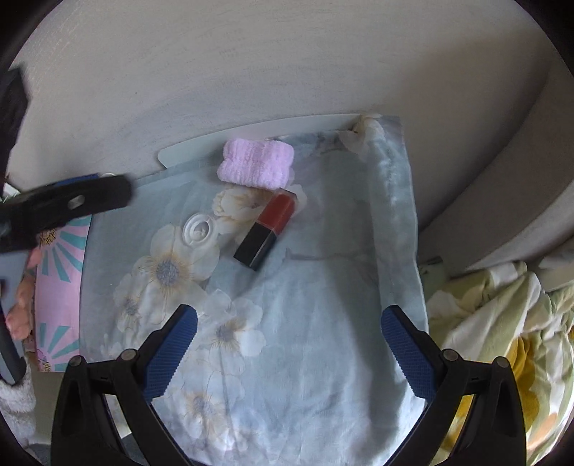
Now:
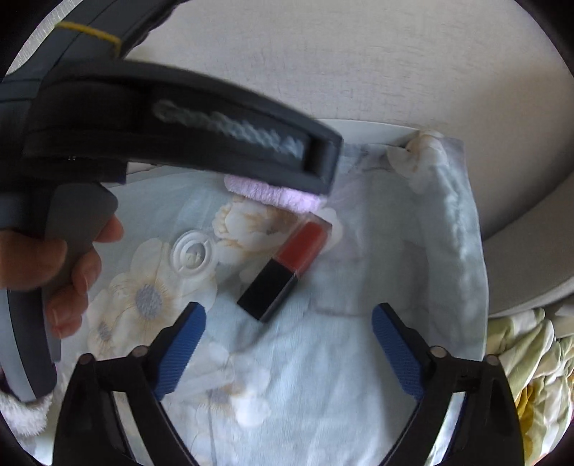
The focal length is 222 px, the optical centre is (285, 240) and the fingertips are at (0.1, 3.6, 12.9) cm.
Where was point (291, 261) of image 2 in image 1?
[270, 223]
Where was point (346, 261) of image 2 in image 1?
[311, 220]
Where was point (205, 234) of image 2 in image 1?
[207, 215]
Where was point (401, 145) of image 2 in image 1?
[349, 128]
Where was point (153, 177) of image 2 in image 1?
[160, 179]
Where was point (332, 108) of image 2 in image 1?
[291, 109]
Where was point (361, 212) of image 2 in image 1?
[321, 183]
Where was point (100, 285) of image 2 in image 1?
[124, 271]
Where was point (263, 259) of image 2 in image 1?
[250, 225]
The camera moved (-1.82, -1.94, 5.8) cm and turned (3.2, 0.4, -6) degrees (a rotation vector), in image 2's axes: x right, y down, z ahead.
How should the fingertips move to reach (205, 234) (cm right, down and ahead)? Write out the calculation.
Same point in image 1: (207, 215)
Lens distortion: too large to triangulate
Depth by eye ≈ 17.4 cm
Right of the camera ≈ -6.6 cm
Down from the camera ≈ -0.4 cm
From the fingertips = (right, down, depth) − fingertips = (-6.6, -0.4, 17.4) − (0.1, 3.6, 12.9) = (-6.7, -4.0, 4.5) cm
Is that point where the fingertips would close? no
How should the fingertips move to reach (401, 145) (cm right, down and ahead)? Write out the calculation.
Same point in image 1: (349, 128)
Lens distortion: too large to triangulate
Depth by eye ≈ 15.1 cm
Right of the camera ≈ 9.4 cm
Down from the camera ≈ -7.7 cm
From the fingertips = (right, down, depth) − fingertips = (9.4, -7.7, 15.1) − (0.1, 3.6, 12.9) = (9.3, -11.3, 2.2) cm
Is that point where the fingertips would close? no
